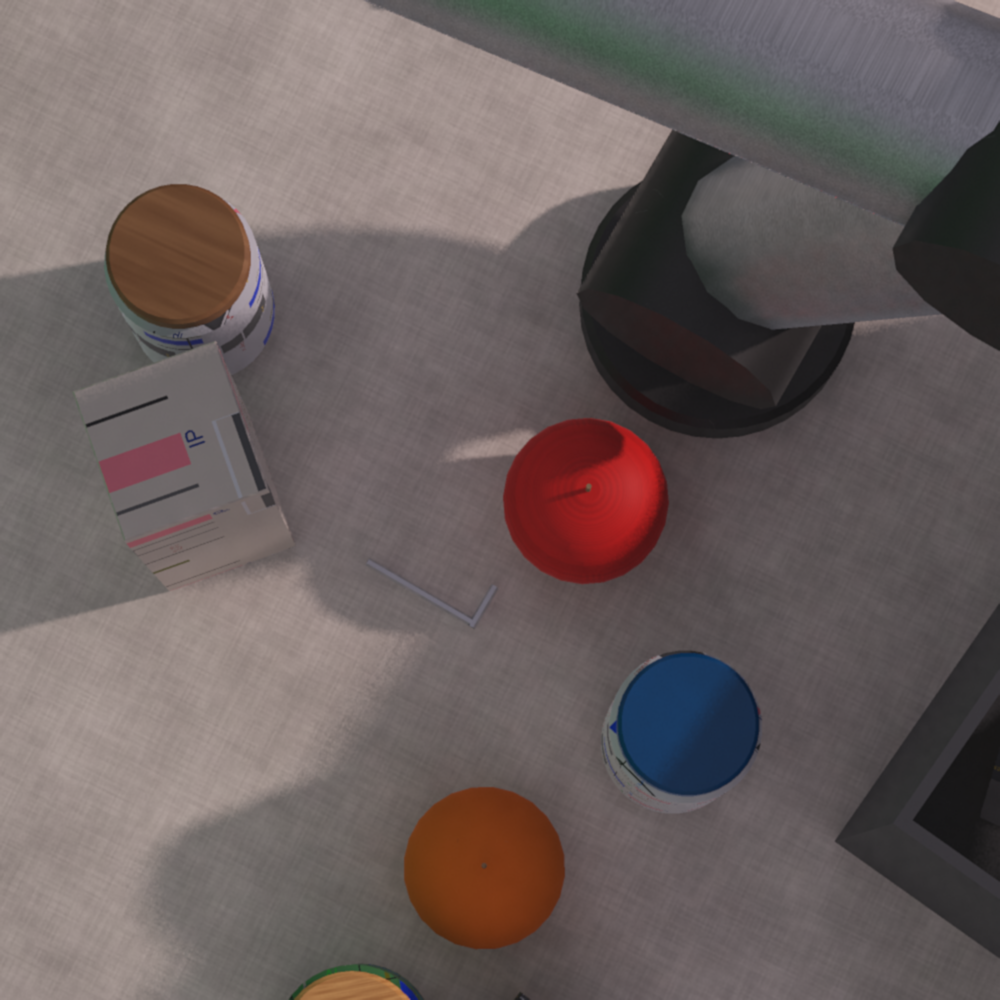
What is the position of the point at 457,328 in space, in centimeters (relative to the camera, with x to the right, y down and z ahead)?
(-2.2, -8.8, 153.3)

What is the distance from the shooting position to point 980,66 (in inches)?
40.89

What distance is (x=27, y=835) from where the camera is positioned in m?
1.494

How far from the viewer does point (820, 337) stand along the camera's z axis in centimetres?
149.7

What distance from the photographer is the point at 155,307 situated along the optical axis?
139.5 centimetres

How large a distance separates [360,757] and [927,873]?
30.2cm

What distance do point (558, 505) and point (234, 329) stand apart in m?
0.178

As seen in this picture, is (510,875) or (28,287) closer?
(510,875)

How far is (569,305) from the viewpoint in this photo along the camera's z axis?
1.535 metres

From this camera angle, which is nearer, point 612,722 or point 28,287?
point 612,722

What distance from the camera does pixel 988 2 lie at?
155.9 cm

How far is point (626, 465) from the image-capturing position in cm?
145.1

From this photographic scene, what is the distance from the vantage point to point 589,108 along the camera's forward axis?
1.550 metres

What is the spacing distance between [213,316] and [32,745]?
0.252m

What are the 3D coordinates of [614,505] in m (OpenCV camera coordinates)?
(0.055, 0.003, 1.445)

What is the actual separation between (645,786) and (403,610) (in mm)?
190

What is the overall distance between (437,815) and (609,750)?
9.2 centimetres

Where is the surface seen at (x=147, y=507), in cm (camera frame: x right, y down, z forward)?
(-15.6, 0.3, 132.7)

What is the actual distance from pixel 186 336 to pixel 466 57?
0.245 m

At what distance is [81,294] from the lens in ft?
5.035

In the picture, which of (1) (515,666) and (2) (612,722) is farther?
(1) (515,666)
